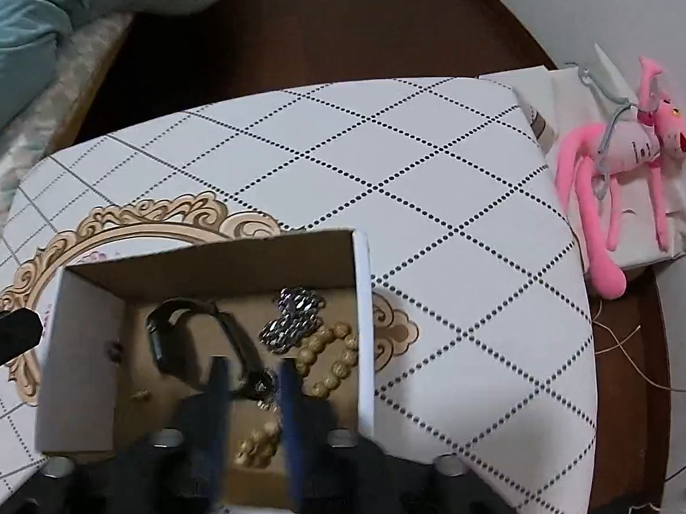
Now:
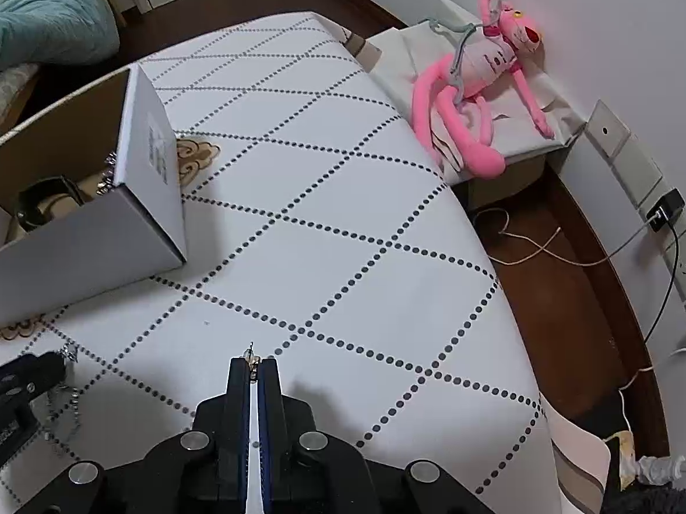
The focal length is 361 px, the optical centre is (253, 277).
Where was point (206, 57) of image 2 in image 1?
[395, 131]
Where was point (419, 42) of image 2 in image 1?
[566, 91]
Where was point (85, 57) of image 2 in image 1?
[186, 8]
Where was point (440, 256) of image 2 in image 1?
[559, 511]
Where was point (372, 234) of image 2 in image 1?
[525, 485]
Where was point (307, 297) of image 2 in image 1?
out of view
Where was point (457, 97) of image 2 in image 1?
[597, 179]
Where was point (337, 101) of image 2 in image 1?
[546, 297]
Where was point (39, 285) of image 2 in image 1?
hidden
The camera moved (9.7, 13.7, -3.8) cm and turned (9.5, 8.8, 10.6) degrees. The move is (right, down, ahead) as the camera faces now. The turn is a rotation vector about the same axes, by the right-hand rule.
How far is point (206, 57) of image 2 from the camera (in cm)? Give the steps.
In image 1: (395, 131)
Lens distortion: too large to triangulate
Estimated depth ~ 31.0 cm
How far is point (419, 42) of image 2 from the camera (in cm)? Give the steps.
In image 1: (566, 91)
Lens distortion: too large to triangulate
Estimated depth ~ 59.1 cm
